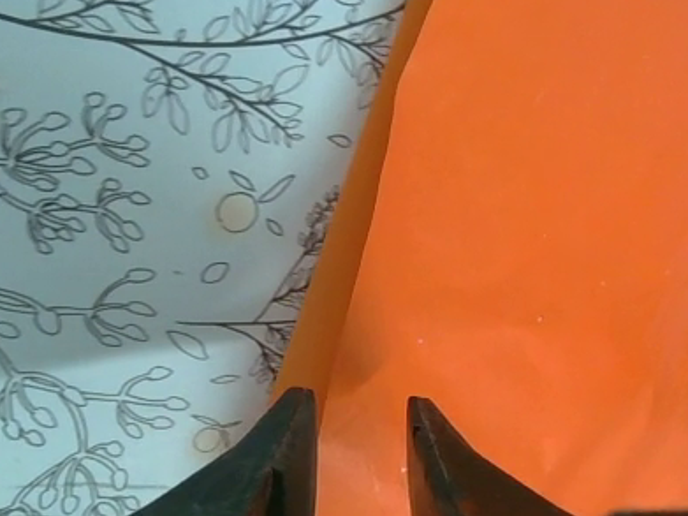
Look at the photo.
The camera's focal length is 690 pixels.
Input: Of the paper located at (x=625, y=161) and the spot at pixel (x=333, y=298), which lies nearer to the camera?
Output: the spot at pixel (x=333, y=298)
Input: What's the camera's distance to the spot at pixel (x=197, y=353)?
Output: 15.3 cm
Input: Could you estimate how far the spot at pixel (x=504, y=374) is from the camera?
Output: 19.9 cm
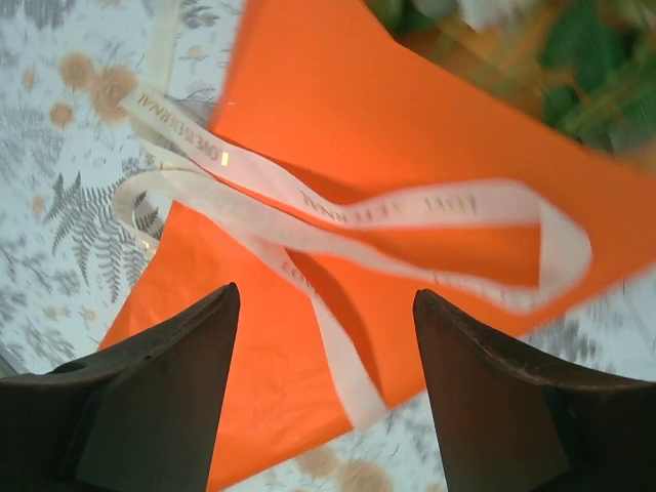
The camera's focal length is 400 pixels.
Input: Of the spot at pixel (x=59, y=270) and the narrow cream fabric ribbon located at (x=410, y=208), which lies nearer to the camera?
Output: the narrow cream fabric ribbon located at (x=410, y=208)
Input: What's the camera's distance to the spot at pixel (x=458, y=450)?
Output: 9.8 cm
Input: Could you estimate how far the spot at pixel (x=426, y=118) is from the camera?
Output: 23.8 cm
